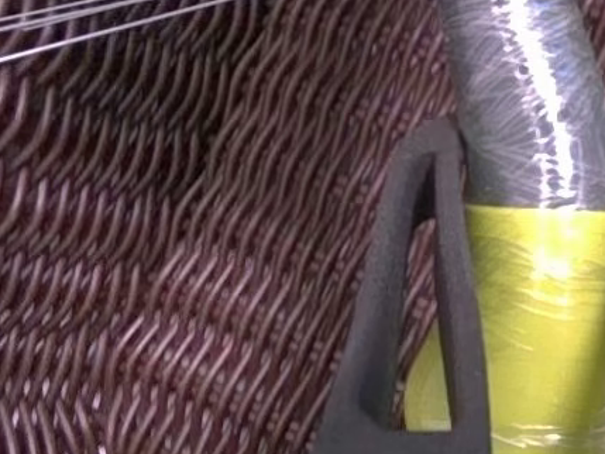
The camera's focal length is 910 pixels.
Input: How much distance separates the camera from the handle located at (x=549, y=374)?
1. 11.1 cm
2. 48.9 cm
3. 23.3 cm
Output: 1. 11.1 cm
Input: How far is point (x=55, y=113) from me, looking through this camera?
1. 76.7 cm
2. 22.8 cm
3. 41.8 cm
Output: 2. 22.8 cm
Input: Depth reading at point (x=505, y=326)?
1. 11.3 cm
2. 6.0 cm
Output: 1. 11.3 cm
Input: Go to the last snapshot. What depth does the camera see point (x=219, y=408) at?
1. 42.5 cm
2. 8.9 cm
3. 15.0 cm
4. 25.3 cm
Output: 4. 25.3 cm
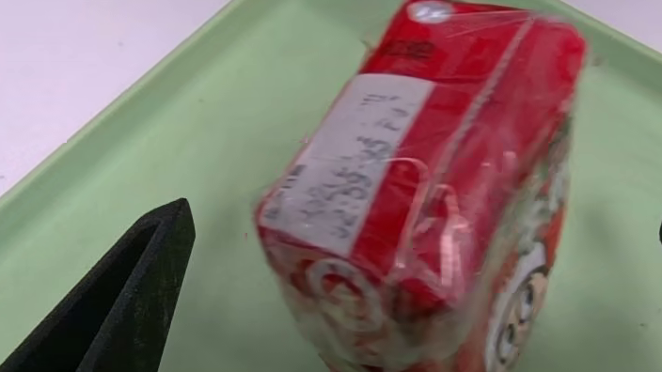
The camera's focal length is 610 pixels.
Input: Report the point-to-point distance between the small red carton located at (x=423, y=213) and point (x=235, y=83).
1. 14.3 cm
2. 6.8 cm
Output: 1. 14.3 cm
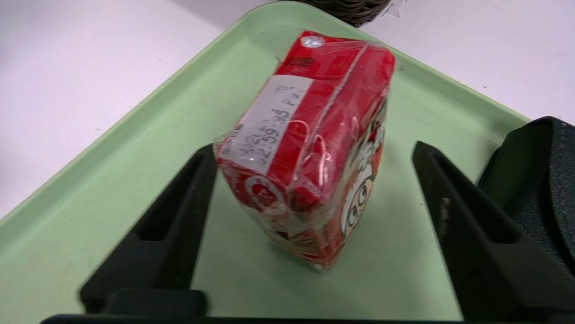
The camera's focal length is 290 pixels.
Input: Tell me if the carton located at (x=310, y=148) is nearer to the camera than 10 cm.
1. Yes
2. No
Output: 1. Yes
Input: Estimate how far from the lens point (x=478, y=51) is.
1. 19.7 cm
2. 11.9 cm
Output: 1. 19.7 cm
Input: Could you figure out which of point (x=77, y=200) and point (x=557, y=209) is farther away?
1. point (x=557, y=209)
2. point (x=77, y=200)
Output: 2. point (x=77, y=200)
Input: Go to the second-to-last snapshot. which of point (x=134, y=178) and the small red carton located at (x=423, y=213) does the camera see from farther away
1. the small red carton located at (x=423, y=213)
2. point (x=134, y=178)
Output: 2. point (x=134, y=178)
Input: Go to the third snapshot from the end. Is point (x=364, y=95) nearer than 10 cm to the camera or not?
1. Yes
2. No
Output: 2. No
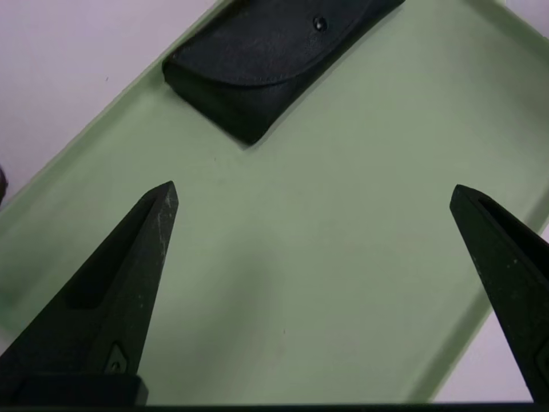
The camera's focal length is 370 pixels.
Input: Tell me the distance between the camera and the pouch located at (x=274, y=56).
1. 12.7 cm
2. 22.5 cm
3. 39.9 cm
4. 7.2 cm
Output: 2. 22.5 cm
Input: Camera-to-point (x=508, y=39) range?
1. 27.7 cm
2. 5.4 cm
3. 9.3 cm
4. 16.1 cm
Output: 1. 27.7 cm
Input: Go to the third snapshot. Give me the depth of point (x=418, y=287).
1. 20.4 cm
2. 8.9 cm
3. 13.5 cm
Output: 3. 13.5 cm
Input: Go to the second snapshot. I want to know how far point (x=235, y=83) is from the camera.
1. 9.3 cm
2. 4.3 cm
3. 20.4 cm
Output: 3. 20.4 cm
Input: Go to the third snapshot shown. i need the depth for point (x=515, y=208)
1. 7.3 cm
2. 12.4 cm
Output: 2. 12.4 cm
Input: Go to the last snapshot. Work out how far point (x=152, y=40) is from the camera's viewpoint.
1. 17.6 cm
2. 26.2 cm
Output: 2. 26.2 cm
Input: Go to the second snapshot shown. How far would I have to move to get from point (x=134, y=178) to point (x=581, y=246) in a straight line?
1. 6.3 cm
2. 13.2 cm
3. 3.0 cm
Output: 2. 13.2 cm
